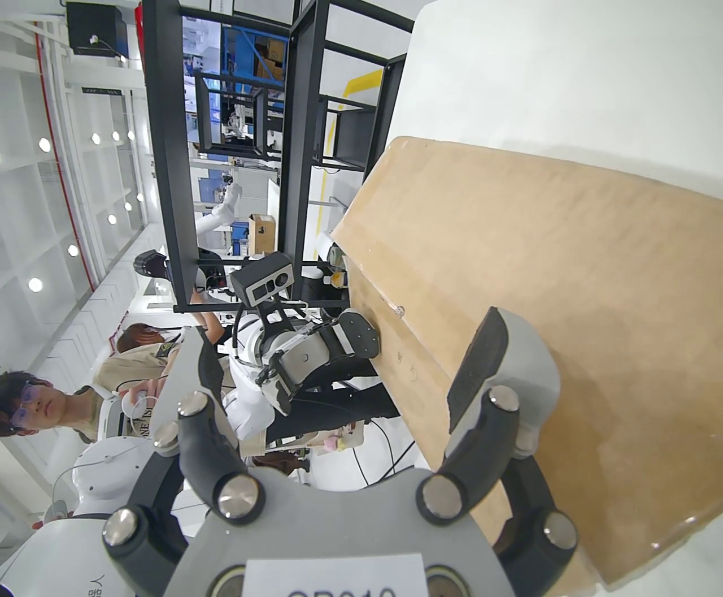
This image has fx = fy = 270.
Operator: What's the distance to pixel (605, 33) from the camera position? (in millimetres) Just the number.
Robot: 213
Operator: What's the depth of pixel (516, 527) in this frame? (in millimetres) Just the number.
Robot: 64
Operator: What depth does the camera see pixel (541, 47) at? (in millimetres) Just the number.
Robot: 272
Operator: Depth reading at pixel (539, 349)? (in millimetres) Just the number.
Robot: 81
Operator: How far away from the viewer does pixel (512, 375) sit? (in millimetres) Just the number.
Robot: 77
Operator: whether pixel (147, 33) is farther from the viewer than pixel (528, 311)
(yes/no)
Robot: yes
